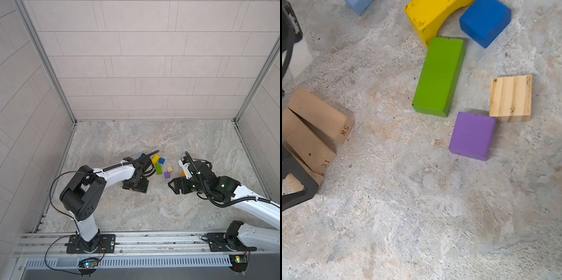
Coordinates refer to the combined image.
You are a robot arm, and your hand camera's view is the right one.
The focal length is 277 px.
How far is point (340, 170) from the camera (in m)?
0.274
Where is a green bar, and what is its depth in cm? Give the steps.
Pixel: (438, 76)
Edges: (422, 70), (457, 80)
Span in pixels = sqrt((457 - 422)^2 + (80 - 70)^2) = 36 px
Physical span: about 3.2 cm
Distance from the camera = focal length * physical span / span in pixels = 277 * 3.2 / 36 = 24.6 cm
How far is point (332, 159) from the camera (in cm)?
27.8
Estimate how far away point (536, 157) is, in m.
0.211
